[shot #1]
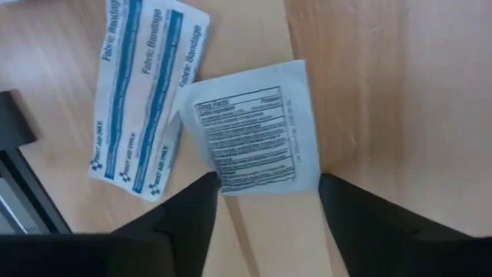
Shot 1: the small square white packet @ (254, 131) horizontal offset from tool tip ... 0.8 cm to the left
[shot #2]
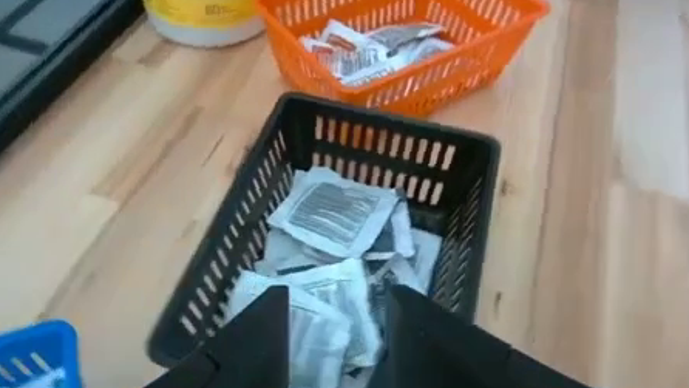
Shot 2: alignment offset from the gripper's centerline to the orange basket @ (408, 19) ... 7.8 cm to the right and 7.3 cm up
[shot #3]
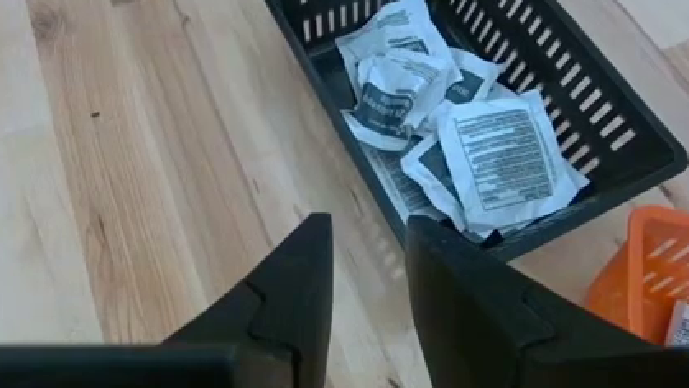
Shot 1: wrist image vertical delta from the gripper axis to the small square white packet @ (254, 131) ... 2.6 cm up
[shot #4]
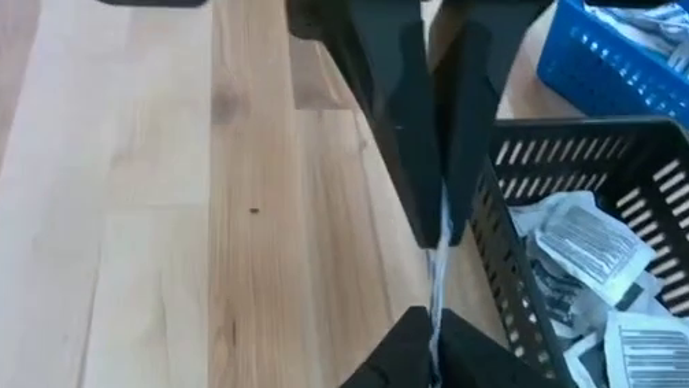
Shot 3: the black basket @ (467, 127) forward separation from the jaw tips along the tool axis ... 12.7 cm
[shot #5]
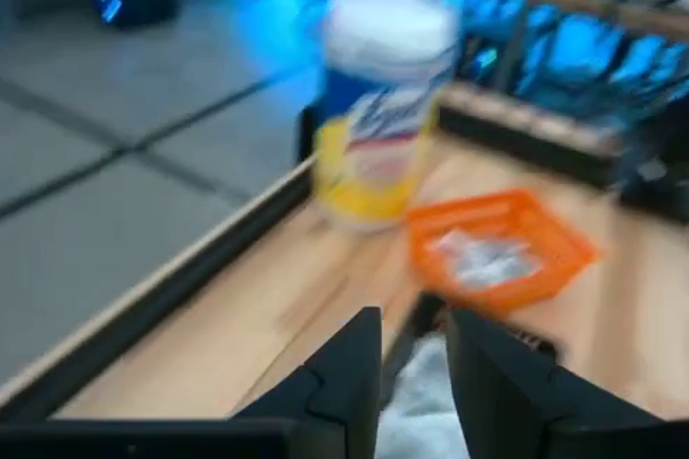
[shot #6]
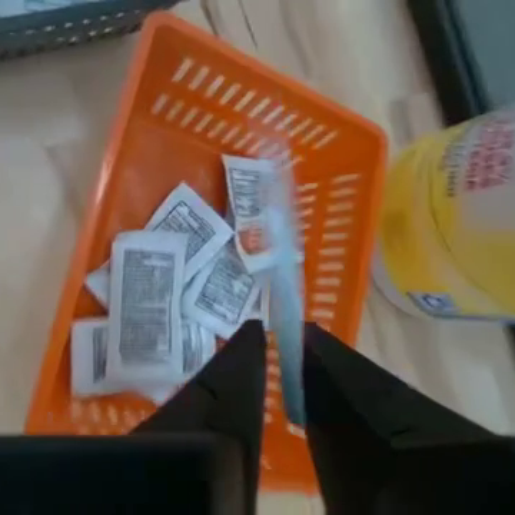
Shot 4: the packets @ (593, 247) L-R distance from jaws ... 8.3 cm to the right
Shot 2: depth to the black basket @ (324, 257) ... 25.1 cm
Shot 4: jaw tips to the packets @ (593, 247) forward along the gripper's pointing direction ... 9.4 cm
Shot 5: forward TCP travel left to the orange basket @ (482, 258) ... 33.2 cm
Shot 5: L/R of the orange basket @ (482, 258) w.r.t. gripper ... right
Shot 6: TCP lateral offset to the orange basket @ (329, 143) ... 2.8 cm to the right
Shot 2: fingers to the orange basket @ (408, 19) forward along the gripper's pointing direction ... 32.8 cm
